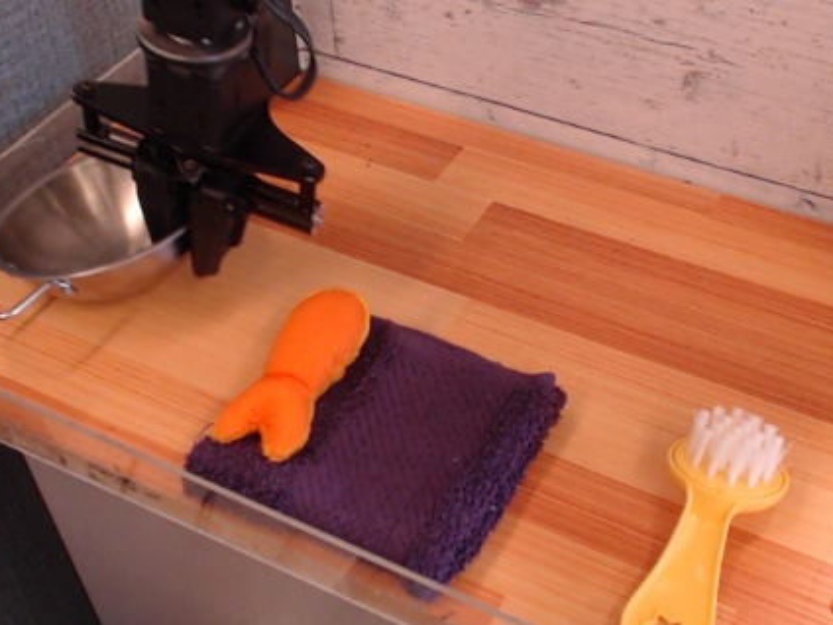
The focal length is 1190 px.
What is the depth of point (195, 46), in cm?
41.1
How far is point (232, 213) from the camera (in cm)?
46.1
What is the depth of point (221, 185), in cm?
45.3
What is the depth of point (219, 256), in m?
0.476
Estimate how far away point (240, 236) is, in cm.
49.6
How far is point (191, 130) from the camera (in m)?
0.437
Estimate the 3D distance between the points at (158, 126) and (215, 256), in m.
0.058
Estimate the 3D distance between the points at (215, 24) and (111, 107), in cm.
7.2
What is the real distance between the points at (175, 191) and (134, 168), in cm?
2.2
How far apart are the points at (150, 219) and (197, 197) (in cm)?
3.0
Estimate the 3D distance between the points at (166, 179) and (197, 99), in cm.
4.6
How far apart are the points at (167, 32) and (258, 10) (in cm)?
3.2
